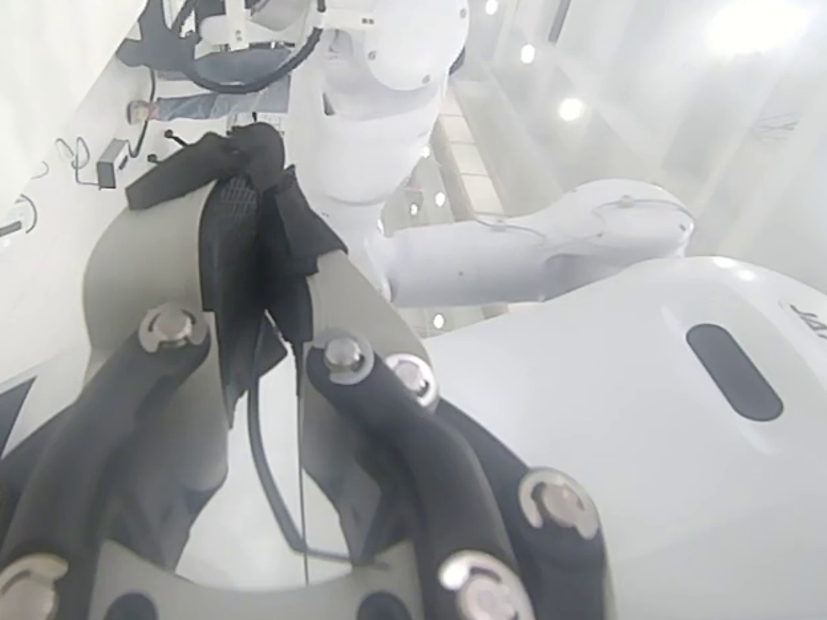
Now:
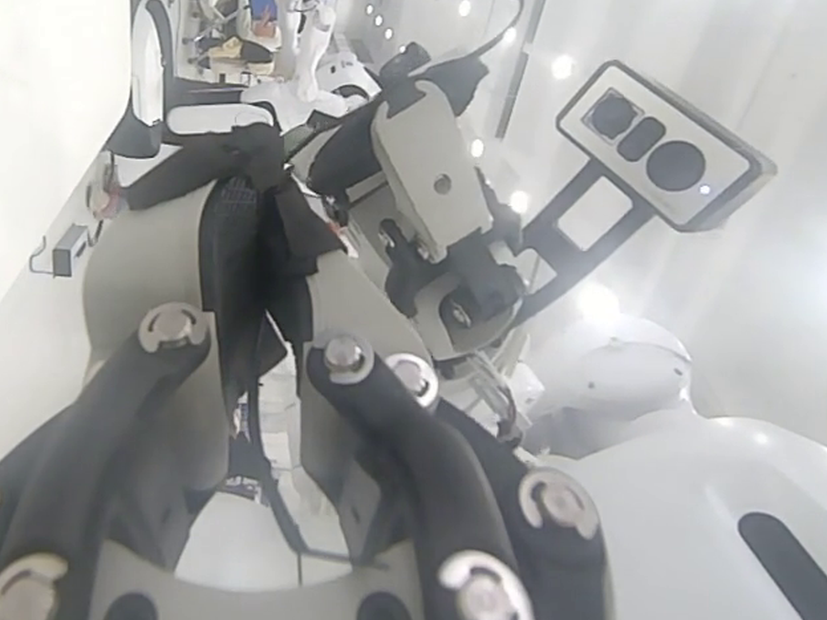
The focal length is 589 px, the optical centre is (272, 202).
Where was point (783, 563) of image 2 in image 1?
[720, 360]
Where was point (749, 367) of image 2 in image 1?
[807, 270]
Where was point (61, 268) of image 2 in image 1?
[109, 180]
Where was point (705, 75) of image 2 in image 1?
out of view
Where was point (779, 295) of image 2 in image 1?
out of view
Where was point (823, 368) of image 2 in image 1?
out of view
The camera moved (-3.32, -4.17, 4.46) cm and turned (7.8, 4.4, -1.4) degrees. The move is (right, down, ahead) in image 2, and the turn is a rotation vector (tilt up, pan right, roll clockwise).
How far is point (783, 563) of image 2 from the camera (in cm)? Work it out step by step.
Match in image 1: (720, 360)
Lens distortion: small
Without the rotation = (720, 360) rotated by (-7.8, -4.4, 1.4) degrees = (666, 449)
Parallax in x = 666 - 783 = -117 px
Pixels from centre = 666 - 272 = 394 px
Depth = (focal length · move right - pixels from centre · move ahead) / parallax = (589 · (-3.32) - 394 · 4.46) / (-117) = (-1955.48 - 1757.24) / (-117) = -3712.72 / (-117) = 31.7 cm
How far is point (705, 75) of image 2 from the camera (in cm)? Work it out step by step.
Match in image 1: out of view, so can't triangulate
Estimated depth ≈ 417.9 cm
